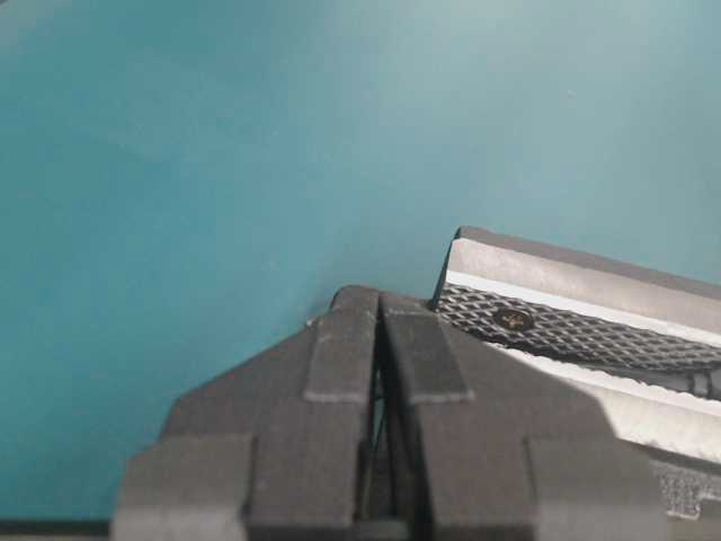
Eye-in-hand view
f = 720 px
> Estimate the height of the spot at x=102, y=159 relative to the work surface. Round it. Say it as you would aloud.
zero centimetres
